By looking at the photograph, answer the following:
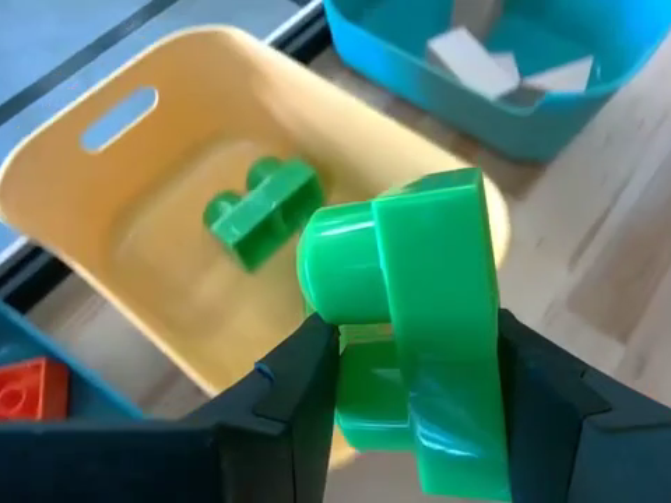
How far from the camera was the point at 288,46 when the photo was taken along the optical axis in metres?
0.327

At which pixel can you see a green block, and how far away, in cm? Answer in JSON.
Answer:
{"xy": [411, 329], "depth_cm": 8.3}

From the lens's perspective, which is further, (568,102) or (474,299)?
(568,102)

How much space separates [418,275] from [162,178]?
24.3 centimetres

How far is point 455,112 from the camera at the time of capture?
11.03 inches

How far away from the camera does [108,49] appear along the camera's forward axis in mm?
1622

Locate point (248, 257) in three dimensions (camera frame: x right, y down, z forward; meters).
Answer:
(-0.048, 0.004, 0.255)

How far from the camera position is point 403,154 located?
0.214 m

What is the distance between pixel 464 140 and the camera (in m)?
0.294

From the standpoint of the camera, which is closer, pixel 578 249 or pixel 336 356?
pixel 336 356

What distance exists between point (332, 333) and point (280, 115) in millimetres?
205

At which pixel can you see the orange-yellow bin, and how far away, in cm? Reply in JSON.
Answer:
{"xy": [108, 166], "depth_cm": 25.4}

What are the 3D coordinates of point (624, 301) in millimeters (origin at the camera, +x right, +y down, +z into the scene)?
(162, 28, 241)

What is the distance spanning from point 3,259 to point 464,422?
0.281 meters

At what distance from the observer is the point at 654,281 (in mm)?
244

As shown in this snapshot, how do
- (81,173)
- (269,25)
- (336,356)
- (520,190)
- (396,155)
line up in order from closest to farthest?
(336,356), (396,155), (81,173), (520,190), (269,25)

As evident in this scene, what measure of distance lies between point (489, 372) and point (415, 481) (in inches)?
6.32

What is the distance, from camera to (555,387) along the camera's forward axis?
2.61 inches

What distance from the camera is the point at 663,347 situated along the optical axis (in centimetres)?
22.8
